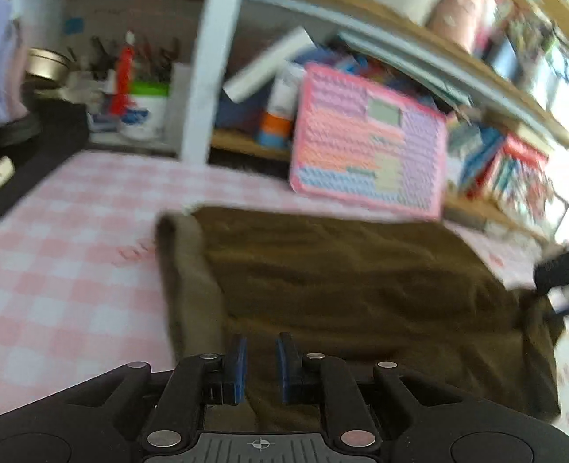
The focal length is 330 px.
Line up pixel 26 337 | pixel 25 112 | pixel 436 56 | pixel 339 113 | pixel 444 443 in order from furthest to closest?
pixel 436 56 → pixel 339 113 → pixel 25 112 → pixel 26 337 → pixel 444 443

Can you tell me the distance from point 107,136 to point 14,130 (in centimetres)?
22.1

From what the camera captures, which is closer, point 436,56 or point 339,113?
point 339,113

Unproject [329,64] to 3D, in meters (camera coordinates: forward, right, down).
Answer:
(0.530, 0.082, -0.294)

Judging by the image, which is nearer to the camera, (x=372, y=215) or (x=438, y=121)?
(x=372, y=215)

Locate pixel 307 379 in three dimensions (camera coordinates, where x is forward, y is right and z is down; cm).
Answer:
(9.2, 0.8, 4.4)

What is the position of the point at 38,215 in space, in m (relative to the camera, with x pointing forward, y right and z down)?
(0.283, -0.260, -0.023)

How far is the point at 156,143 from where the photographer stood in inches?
21.40

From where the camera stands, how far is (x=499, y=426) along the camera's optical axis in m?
0.053

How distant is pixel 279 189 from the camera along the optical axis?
1.637ft

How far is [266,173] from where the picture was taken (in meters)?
0.571

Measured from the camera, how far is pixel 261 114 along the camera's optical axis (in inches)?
21.10

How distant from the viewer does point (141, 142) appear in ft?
1.744

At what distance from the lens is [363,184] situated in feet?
1.756

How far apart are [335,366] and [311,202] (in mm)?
404

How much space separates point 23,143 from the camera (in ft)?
1.036

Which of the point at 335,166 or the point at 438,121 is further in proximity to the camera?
the point at 438,121

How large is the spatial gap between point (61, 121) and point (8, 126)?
0.107 metres

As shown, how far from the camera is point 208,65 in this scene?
0.432 metres

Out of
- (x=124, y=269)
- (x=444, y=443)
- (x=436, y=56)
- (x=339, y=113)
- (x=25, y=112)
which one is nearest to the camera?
(x=444, y=443)

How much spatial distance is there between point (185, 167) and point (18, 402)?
1.333 feet

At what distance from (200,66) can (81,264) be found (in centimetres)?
32.9

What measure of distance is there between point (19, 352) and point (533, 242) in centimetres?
106.1
